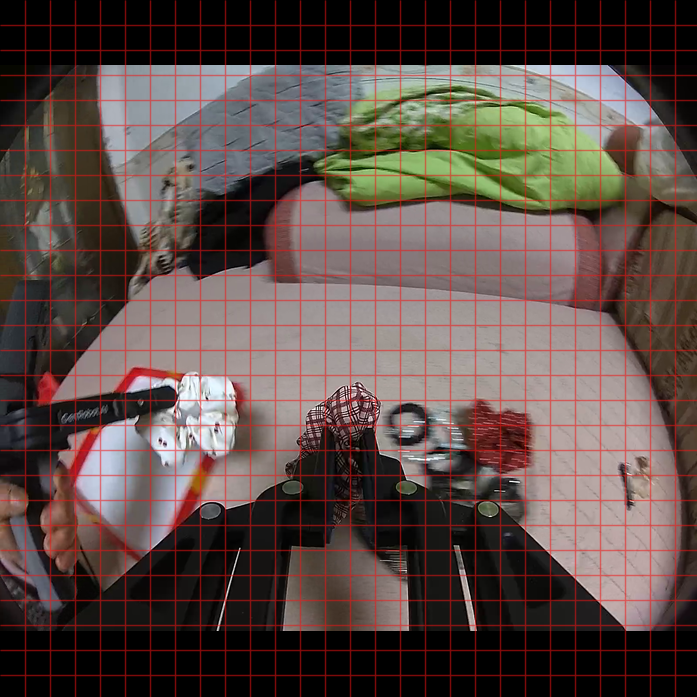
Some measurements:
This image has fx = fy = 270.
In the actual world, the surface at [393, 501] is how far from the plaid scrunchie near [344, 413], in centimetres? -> 5cm
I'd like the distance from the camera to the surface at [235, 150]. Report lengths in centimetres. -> 50cm
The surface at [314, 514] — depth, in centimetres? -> 7cm
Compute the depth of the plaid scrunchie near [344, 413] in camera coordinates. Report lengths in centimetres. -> 12cm
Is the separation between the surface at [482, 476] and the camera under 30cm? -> yep
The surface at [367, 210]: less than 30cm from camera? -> nope
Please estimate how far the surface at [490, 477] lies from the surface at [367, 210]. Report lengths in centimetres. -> 50cm
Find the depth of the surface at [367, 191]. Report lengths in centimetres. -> 42cm
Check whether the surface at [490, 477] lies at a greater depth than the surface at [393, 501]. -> yep
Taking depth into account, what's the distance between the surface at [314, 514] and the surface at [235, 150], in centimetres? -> 81cm
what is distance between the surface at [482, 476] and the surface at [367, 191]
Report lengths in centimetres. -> 48cm
